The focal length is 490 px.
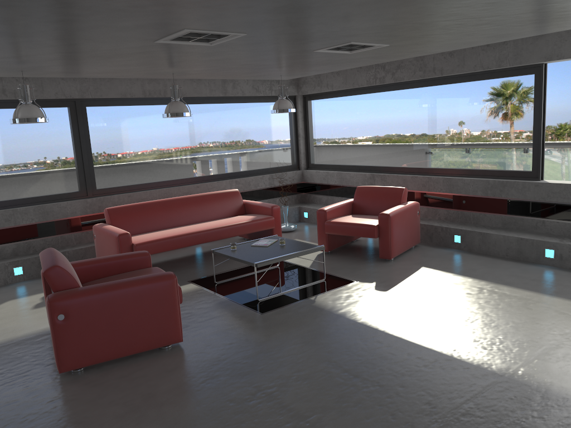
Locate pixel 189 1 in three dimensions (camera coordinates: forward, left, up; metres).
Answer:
(2.94, 0.57, 1.27)

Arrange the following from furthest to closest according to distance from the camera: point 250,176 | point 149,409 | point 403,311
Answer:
point 250,176
point 403,311
point 149,409

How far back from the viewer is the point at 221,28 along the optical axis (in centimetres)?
377

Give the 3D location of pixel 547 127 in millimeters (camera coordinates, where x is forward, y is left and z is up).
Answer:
(20777, -11023, 3620)

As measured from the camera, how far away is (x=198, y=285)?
6.11 metres

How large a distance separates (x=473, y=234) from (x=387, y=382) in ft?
12.6

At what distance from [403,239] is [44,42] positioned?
16.1 ft

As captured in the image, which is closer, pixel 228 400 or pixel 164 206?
pixel 228 400

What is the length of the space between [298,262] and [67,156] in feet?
12.5

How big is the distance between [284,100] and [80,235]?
3.72 metres

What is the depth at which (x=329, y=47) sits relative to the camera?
506 centimetres

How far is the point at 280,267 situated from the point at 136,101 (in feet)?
12.0

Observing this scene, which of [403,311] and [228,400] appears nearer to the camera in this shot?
[228,400]

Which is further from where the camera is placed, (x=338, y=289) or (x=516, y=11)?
(x=338, y=289)

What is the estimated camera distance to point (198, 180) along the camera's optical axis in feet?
28.7

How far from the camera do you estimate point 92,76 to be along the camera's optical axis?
630 centimetres

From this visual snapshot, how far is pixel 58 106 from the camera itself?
721cm

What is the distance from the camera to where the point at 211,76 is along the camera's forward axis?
23.2 feet

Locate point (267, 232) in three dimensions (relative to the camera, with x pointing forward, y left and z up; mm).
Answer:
(7852, 288, -297)

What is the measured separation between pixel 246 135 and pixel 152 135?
1864 mm

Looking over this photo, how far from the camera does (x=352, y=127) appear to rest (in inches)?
357

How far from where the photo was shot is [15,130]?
6955 millimetres

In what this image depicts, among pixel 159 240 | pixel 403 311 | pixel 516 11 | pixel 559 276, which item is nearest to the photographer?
pixel 516 11
